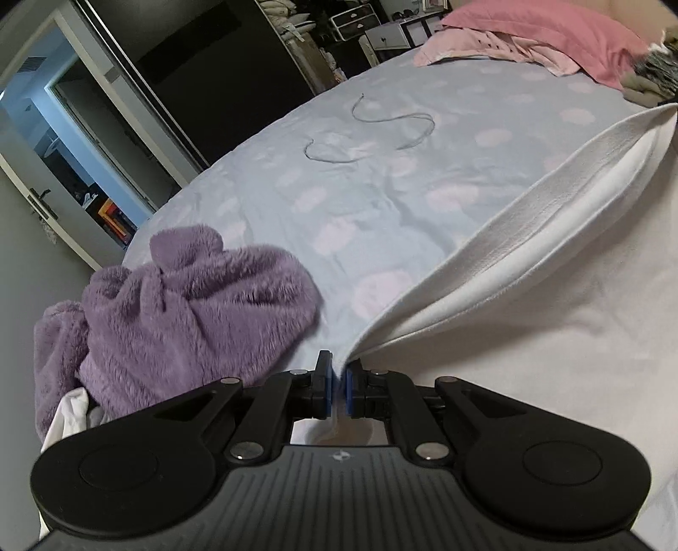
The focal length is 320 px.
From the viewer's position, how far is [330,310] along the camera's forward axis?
0.371 m

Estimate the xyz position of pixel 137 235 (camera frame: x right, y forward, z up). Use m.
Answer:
(-0.892, 1.167, 0.214)

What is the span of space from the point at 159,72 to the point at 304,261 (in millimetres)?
2075

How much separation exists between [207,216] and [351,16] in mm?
2089

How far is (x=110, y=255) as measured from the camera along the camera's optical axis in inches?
69.74

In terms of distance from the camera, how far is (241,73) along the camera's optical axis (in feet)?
5.628

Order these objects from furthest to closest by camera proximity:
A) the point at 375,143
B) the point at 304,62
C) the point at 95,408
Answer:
the point at 304,62
the point at 375,143
the point at 95,408

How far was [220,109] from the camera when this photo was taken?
181.9cm

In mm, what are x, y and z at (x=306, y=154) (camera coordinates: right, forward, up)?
(-88, 745, 323)

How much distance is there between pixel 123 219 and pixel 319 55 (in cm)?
279.0

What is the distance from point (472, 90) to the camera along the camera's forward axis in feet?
2.050

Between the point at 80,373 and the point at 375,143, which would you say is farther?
the point at 375,143

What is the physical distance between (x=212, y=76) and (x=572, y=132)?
211.9 cm

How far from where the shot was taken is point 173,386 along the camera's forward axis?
283 millimetres

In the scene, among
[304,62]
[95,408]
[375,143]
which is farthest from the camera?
[304,62]

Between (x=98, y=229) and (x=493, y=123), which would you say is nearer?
(x=493, y=123)

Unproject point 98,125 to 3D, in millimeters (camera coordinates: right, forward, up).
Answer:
(-2714, 2429, 1774)

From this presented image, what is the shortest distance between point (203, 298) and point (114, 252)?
2138 mm

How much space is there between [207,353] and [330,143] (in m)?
0.616

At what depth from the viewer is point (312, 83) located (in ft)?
6.518

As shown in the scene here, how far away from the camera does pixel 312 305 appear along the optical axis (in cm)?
36.2

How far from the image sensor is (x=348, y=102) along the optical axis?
0.914 metres

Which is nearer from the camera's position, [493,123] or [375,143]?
[493,123]
